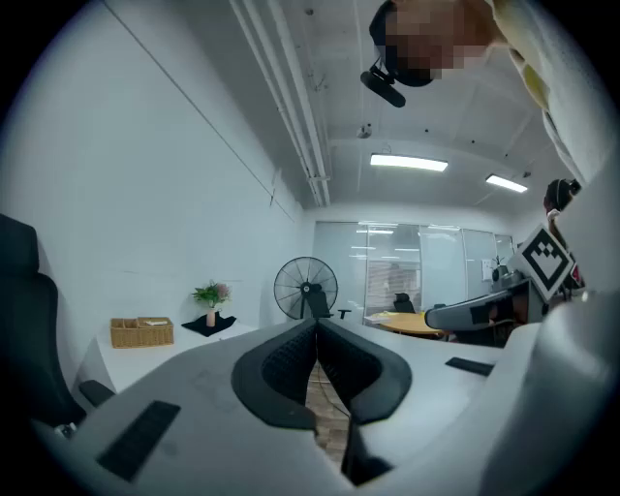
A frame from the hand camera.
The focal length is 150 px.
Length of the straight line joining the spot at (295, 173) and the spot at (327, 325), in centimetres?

It's about 293.3 centimetres.

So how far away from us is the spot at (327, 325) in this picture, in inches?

Estimated at 3.8 inches.

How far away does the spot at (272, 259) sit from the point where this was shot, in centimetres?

192.7 centimetres or so.

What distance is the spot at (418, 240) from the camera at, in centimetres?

Approximately 258.4 centimetres.

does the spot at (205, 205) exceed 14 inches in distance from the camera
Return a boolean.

True

